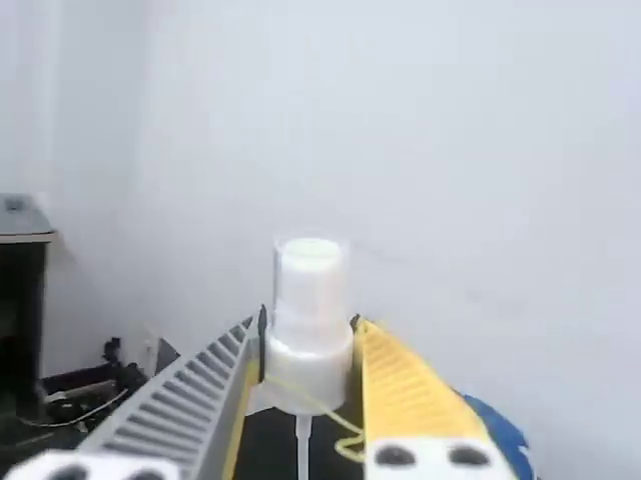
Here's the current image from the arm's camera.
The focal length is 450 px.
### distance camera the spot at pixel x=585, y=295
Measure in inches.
20.1 in from the camera.

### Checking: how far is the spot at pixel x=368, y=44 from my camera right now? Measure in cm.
67.6 cm from the camera.

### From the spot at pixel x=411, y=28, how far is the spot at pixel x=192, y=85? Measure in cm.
I get 51.6 cm.

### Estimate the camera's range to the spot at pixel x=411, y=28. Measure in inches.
24.7 in from the camera.

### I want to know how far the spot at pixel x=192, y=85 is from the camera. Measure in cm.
It's about 96.8 cm away.

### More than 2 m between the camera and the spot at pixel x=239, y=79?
no

